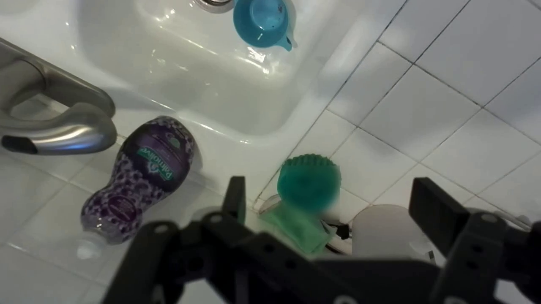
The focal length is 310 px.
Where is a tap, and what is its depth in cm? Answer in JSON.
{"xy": [79, 132], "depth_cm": 31.4}
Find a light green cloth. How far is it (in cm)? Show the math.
Location: (299, 224)
Edge pixels: (276, 206), (325, 244)
Apparent size = √((325 − 276)² + (244 − 206)²) = 62 px
Actual size ≈ 10.8 cm
Distance from the camera = focal length × actual size / apparent size = 310 × 10.8 / 62 = 54.0 cm
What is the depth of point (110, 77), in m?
0.494
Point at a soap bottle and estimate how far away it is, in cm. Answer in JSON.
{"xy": [153, 163], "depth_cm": 43.2}
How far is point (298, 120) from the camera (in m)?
0.463
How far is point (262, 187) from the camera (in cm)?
55.5
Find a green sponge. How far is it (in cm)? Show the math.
Location: (309, 178)
Edge pixels: (279, 173), (338, 191)
Apparent size = √((338 − 279)² + (191 − 173)²) = 62 px
Actual size ≈ 9.5 cm
Distance from the camera = focal length × actual size / apparent size = 310 × 9.5 / 62 = 47.5 cm
